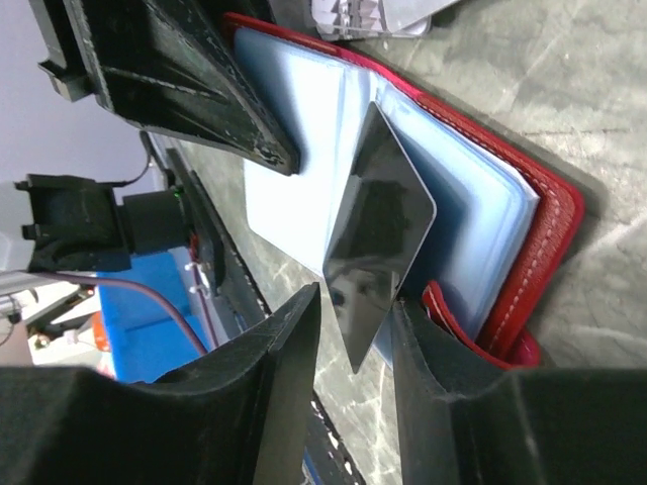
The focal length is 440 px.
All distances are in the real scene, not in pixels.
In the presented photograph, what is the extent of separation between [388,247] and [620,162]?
68 mm

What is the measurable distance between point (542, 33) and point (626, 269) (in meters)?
0.053

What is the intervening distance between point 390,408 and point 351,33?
0.490ft

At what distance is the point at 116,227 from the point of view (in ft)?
1.439

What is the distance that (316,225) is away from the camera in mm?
189

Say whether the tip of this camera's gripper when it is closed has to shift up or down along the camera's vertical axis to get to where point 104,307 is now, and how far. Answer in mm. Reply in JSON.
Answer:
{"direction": "down", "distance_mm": 73}

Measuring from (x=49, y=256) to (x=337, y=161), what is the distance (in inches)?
13.72

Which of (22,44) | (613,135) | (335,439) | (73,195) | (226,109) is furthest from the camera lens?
(22,44)

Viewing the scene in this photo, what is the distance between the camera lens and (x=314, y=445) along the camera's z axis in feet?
0.952

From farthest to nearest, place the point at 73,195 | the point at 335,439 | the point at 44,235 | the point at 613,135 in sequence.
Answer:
the point at 73,195
the point at 44,235
the point at 335,439
the point at 613,135

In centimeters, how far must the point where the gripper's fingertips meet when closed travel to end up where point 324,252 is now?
4.4

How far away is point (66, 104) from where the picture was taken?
0.653m

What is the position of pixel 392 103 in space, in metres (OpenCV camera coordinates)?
(0.021, -0.043, 0.132)

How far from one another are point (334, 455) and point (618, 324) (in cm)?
21.6

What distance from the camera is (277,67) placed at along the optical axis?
0.171 m

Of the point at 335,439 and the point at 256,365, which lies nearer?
the point at 256,365

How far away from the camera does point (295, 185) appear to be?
194mm

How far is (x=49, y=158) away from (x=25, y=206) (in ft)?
1.114

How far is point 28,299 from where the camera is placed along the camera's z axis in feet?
3.152

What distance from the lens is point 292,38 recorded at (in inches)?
6.49

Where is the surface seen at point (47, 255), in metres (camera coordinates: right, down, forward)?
(-0.239, 0.011, 0.406)

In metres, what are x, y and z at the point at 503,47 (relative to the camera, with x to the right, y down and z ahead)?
(0.043, -0.046, 0.099)

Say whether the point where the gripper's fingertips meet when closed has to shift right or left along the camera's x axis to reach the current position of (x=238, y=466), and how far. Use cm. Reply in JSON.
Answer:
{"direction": "left", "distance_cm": 2.3}

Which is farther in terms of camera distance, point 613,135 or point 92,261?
point 92,261

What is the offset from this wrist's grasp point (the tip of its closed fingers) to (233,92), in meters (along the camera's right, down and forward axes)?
(-0.044, -0.074, 0.017)

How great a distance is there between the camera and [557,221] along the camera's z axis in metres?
0.091

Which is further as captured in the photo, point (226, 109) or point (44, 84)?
point (44, 84)
